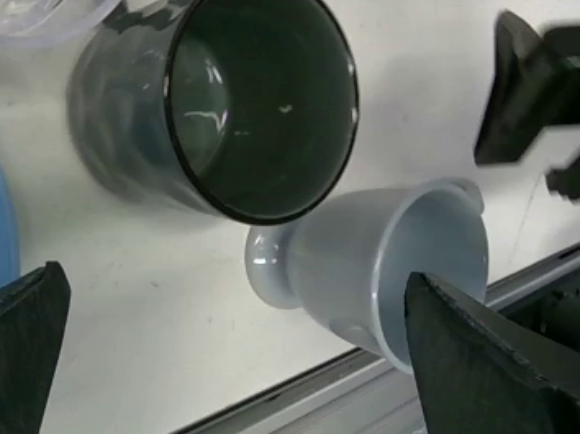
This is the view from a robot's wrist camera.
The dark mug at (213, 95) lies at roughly 30.5 cm from the camera.
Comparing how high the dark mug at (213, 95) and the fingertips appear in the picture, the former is higher.
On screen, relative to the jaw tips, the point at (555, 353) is lower.
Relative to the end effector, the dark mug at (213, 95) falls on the left.
